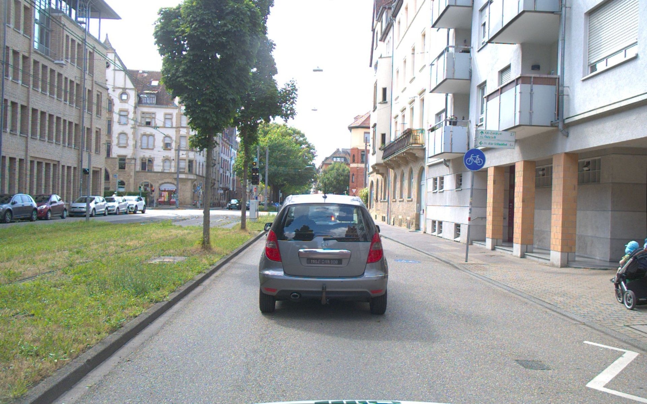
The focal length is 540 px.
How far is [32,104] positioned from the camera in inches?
1508

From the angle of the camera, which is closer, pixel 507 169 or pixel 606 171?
pixel 606 171

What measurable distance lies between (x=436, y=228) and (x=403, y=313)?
19821mm

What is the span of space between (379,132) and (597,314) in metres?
36.2

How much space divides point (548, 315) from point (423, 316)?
2053 millimetres

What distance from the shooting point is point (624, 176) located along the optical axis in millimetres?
14045

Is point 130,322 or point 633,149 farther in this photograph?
point 633,149

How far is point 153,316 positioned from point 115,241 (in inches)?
445

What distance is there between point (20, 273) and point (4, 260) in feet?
7.96

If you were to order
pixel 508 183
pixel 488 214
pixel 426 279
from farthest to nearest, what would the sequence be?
pixel 508 183, pixel 488 214, pixel 426 279

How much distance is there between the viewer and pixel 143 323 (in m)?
6.44

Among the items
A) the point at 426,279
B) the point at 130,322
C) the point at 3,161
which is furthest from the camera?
the point at 3,161

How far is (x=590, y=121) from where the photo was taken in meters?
12.8

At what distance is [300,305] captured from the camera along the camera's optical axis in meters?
7.80

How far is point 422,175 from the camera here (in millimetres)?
31541

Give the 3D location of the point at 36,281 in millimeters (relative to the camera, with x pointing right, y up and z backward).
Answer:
(-5030, -1355, -9373)

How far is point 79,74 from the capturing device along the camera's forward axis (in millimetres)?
46402

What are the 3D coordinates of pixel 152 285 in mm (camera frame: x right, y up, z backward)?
(-2641, -1243, -8127)

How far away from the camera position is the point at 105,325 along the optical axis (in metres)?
5.88

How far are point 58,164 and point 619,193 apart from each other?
1608 inches

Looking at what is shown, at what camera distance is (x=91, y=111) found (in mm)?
49293

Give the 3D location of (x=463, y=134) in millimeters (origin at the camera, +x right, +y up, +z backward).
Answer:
(5400, 2473, -21892)
